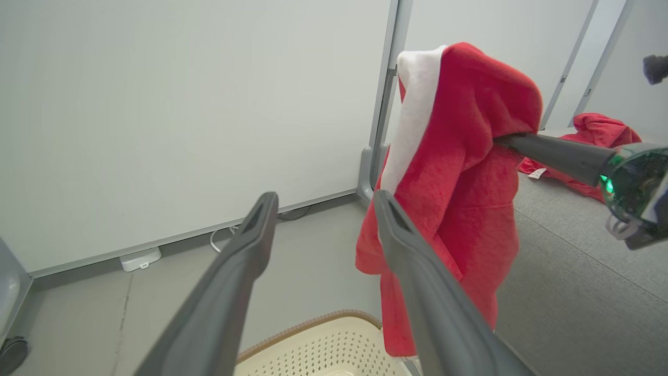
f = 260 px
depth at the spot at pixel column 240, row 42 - 54.8 cm
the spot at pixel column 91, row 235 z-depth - 57.7 cm
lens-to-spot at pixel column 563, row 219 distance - 38.8 cm
